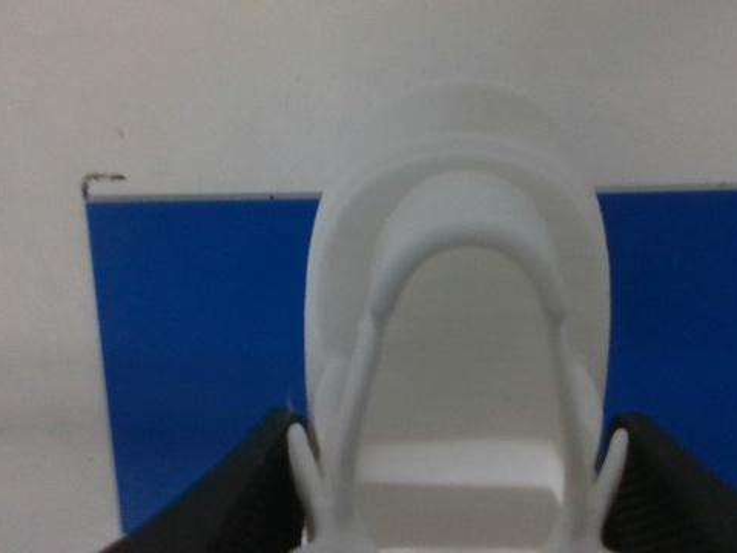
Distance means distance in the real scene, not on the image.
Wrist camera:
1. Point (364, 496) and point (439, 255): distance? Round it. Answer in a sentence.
They're about 6 cm apart.
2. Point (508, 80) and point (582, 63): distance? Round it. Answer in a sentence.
They're about 2 cm apart.
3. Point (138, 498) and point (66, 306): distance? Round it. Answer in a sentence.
They're about 6 cm apart.
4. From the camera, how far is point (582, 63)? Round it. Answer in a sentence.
The camera is 18 cm from point (582, 63).
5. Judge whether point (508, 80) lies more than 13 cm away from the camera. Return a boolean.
True
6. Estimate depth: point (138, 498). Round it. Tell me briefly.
About 20 cm.
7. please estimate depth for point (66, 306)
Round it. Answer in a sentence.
Point (66, 306) sits about 19 cm away.
